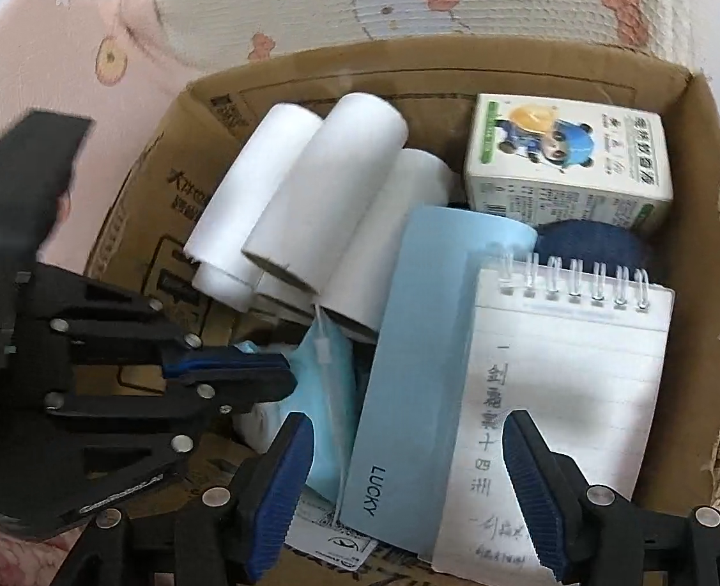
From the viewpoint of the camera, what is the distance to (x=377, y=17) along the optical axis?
31.6 centimetres

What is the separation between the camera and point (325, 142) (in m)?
0.18

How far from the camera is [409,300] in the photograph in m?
0.17

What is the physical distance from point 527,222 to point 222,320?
22.3cm

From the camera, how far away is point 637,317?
0.361 ft

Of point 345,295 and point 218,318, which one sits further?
point 218,318

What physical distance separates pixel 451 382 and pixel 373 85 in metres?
0.15

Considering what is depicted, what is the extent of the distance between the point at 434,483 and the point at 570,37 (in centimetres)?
35.2

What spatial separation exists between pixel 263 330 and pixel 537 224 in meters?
0.21

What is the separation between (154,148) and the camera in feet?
0.71

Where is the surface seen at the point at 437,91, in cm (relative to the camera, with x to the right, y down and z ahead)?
(3.7, -10.3, 17.7)

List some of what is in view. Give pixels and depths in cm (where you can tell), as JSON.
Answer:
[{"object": "green-and-white carton", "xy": [569, 164], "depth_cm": 13.3}, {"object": "pink patterned bed cover", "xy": [40, 95]}, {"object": "spiral notepad", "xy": [564, 388], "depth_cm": 12.2}, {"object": "open cardboard box", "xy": [717, 240], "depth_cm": 8.8}, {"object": "clear wrapper", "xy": [327, 395]}]

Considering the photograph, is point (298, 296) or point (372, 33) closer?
point (298, 296)

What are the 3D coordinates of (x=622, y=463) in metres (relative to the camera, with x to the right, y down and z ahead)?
(0.092, 0.060, 0.107)

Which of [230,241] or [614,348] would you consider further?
[230,241]

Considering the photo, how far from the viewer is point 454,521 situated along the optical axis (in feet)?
0.45

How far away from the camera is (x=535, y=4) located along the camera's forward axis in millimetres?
236

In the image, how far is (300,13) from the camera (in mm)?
333
